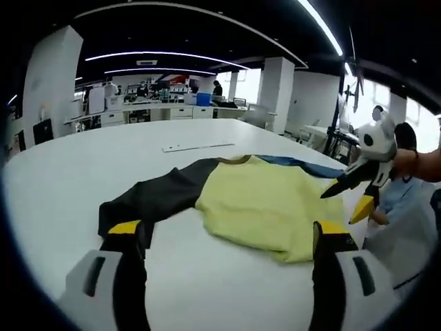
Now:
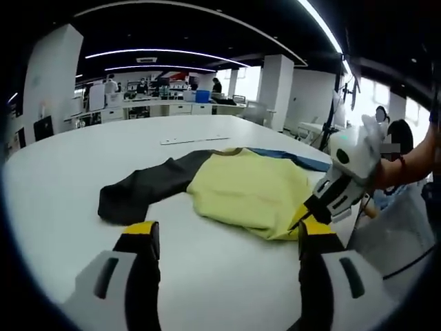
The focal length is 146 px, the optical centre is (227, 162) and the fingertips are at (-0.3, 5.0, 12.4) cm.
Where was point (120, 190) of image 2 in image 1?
[122, 207]
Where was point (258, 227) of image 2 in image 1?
[274, 249]
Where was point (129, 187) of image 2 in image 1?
[132, 203]
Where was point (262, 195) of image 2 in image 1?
[275, 209]
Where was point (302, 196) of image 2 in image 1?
[315, 210]
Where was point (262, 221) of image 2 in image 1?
[278, 242]
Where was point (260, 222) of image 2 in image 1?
[275, 243]
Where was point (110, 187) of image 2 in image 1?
[110, 203]
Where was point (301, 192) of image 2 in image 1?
[314, 204]
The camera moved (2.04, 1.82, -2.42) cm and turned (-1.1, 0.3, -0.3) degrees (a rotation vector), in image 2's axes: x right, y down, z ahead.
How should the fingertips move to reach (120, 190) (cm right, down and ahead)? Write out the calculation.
Same point in image 1: (122, 207)
Lens distortion: too large to triangulate
Depth: about 20.5 cm
Right of the camera: about -19.1 cm
Down from the camera: about 5.1 cm
From the fingertips = (right, down, depth) - fingertips = (-19.1, 5.1, 20.5) - (-0.3, 5.0, 12.4) = (-18.8, 0.1, 8.1) cm
If I closed now, would that point be between the fingertips? no
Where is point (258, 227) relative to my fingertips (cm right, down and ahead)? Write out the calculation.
Same point in image 1: (274, 249)
Lens distortion: too large to triangulate
Depth: about 20.8 cm
Right of the camera: about 5.0 cm
Down from the camera: about 10.3 cm
From the fingertips = (right, down, depth) - fingertips = (5.0, 10.3, 20.8) - (-0.3, 5.0, 12.4) = (5.3, 5.3, 8.4) cm
If I closed now, would that point be between the fingertips? no
